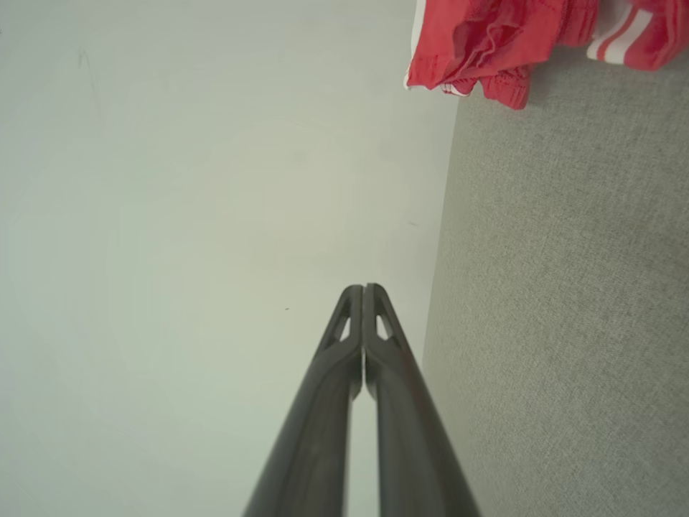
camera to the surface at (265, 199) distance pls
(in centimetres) That's 62.4 cm.
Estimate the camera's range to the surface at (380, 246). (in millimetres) Roughly 648 mm.
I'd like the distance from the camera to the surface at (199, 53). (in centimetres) Roughly 55.2 cm from the viewpoint.
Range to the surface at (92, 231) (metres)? Close to 0.621 m.
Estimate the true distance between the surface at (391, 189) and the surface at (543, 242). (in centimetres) Roughly 40.9 cm in a straight line.
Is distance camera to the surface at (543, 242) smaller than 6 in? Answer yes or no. no
